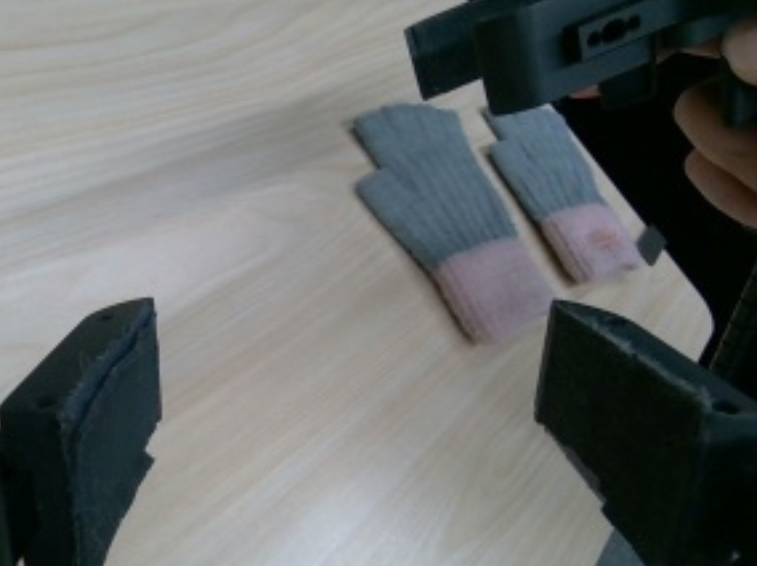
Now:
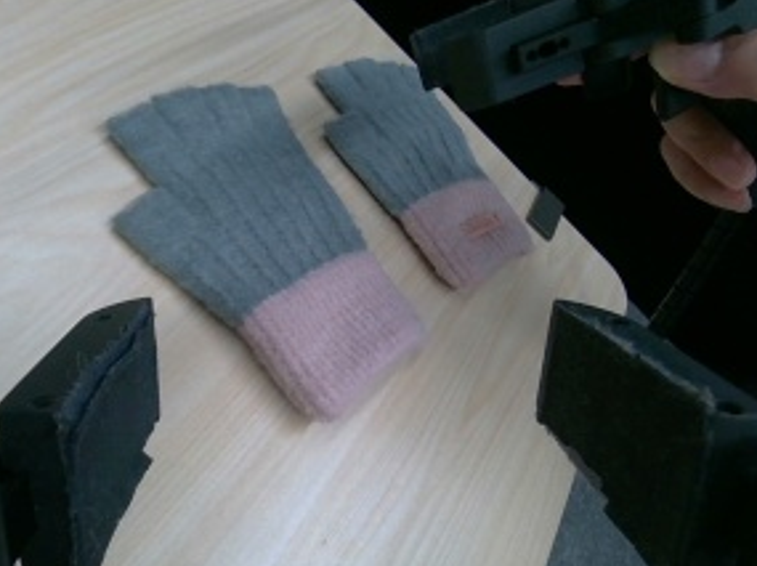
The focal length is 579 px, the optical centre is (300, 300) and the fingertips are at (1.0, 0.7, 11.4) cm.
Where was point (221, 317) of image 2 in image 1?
[422, 262]
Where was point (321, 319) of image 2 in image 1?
[489, 276]
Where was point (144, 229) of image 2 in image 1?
[375, 194]
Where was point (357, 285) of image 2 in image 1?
[513, 260]
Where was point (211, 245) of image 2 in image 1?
[418, 212]
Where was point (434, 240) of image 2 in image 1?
[565, 242]
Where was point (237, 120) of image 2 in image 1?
[435, 132]
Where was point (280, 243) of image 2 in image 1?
[462, 220]
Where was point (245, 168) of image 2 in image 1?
[439, 166]
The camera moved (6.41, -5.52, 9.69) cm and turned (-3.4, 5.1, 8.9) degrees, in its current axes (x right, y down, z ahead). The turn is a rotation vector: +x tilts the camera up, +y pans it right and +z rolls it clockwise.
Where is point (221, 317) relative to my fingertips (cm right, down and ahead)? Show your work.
In image 1: (422, 262)
Lens distortion: small
Without the rotation = (422, 262) rotated by (3.4, -5.1, -8.9) degrees = (360, 214)
Disparity in x = 360 − 221 = 139 px
Pixels from centre = 360 − 300 = 60 px
Depth = (focal length × move right − pixels from centre × move ahead) ÷ disparity = (579 × 6.41 − 60 × 9.69) ÷ 139 = (3711.39 − 581.4) ÷ 139 = 3129.99 ÷ 139 = 22.5 cm
Right of the camera = (x − centre x) × depth ÷ focal length = (221 − 300) × 22.5 ÷ 579 = -3.1 cm
Down from the camera = (y − centre y) × depth ÷ focal length = (317 − 300) × 22.5 ÷ 579 = 0.7 cm
Offset = (right, down, depth) − fingertips = (-3.1, 0.7, 22.5) − (1.0, 0.7, 11.4) = (-4.1, 0.0, 11.1) cm
Would closing now pinch that exact spot? no
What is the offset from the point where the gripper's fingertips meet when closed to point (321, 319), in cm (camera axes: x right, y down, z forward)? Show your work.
In image 1: (489, 276)
Lens distortion: small
Without the rotation = (489, 276) rotated by (3.4, -5.1, -8.9) degrees = (426, 218)
Disparity in x = 426 − 321 = 105 px
Pixels from centre = 426 − 300 = 126 px
Depth = (focal length × move right − pixels from centre × move ahead) ÷ disparity = (579 × 6.41 − 126 × 9.69) ÷ 105 = (3711.39 − 1220.94) ÷ 105 = 2490.45 ÷ 105 = 23.7 cm
Right of the camera = (x − centre x) × depth ÷ focal length = (321 − 300) × 23.7 ÷ 579 = 0.9 cm
Down from the camera = (y − centre y) × depth ÷ focal length = (319 − 300) × 23.7 ÷ 579 = 0.8 cm
Offset = (right, down, depth) − fingertips = (0.9, 0.8, 23.7) − (1.0, 0.7, 11.4) = (-0.1, 0.1, 12.3) cm
Would closing now pinch that exact spot? no
